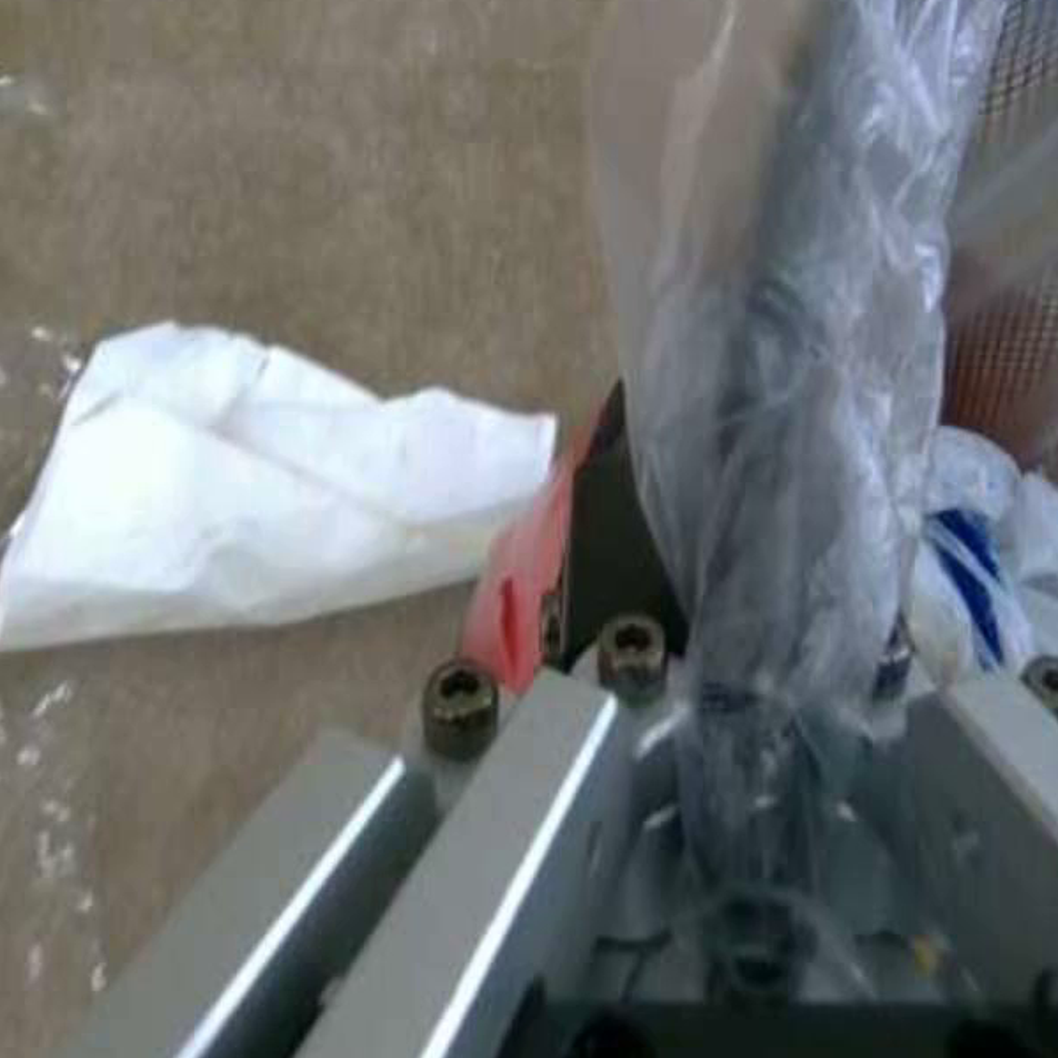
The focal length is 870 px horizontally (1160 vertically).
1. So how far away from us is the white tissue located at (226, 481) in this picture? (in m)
0.416 m.
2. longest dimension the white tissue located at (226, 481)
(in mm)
245 mm.
